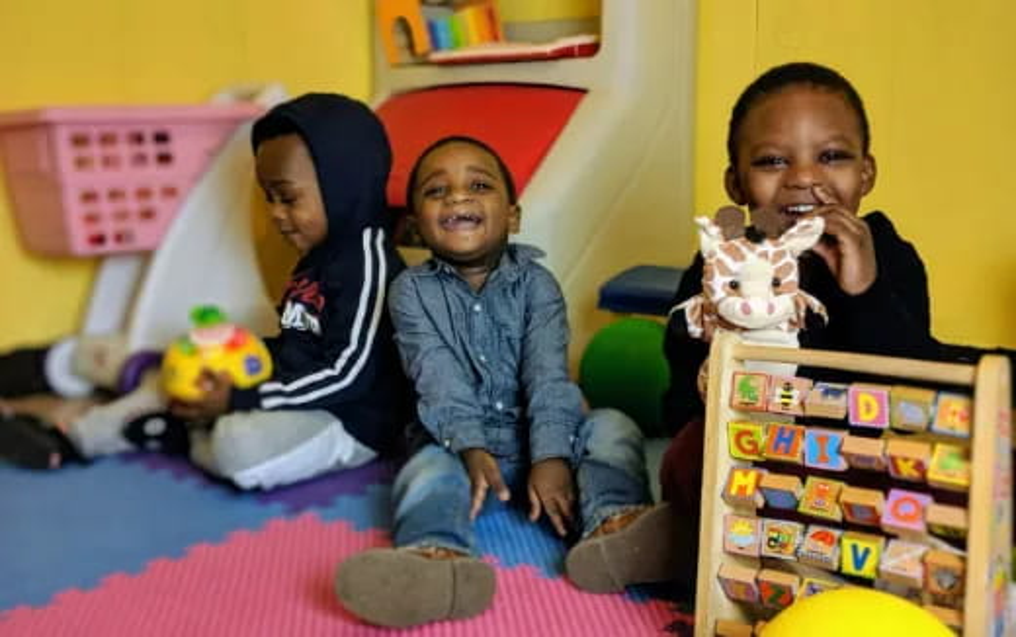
Hey, how wide's the boy in denim shirt at 497,415? A rough figure will do.
Approximately 1ft.
More than 0.6ft wide: is that true of the brown shoe at 413,587? Yes or no?
No.
I need to know which is nearer the camera, the young boy in navy hooded jacket at 317,309 or the giraffe toy at 753,284.
The giraffe toy.
Determine whether the giraffe toy at 753,284 is wider than 1ft. Yes or no?
No.
